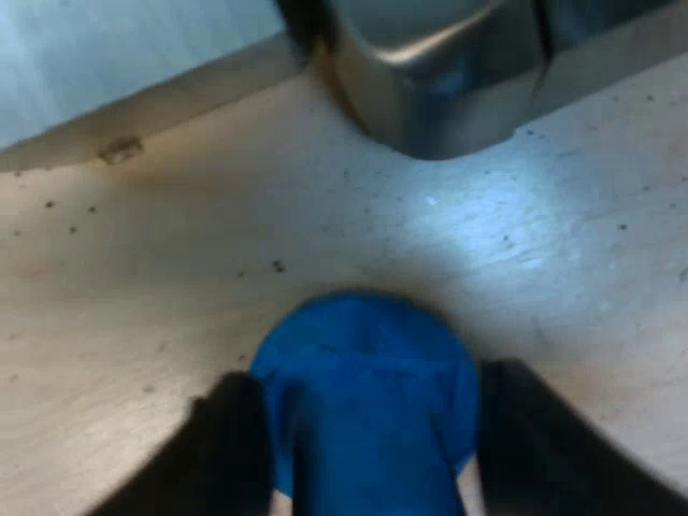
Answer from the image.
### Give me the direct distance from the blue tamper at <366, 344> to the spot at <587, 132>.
approx. 6.6 cm

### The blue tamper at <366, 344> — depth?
approx. 12.5 cm

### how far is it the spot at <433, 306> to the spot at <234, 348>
approx. 4.5 cm

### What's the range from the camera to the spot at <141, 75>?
approx. 8.3 cm

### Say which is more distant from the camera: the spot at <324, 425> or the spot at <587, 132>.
the spot at <587, 132>

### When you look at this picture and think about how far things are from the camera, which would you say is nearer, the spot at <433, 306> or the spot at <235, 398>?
the spot at <235, 398>

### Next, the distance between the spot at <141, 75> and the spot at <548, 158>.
approx. 8.9 cm

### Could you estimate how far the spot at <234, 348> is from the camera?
approx. 14.4 cm

